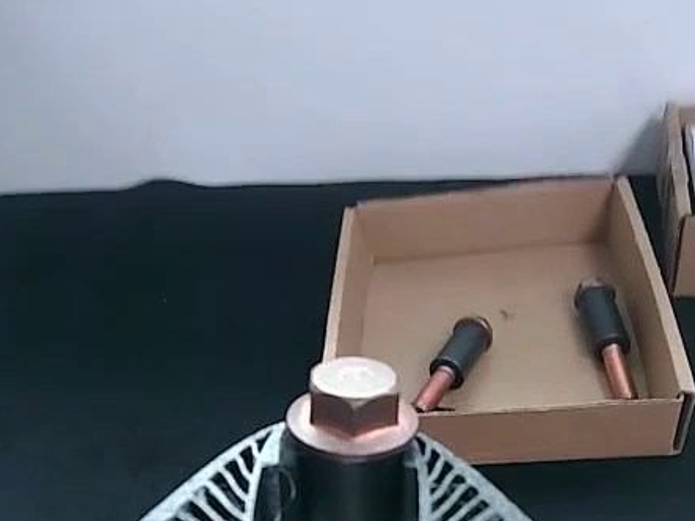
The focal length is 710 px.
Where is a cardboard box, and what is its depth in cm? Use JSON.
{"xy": [501, 255], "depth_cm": 41.4}
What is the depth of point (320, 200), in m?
0.493
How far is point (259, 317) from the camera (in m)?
0.418
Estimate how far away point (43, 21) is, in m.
0.467
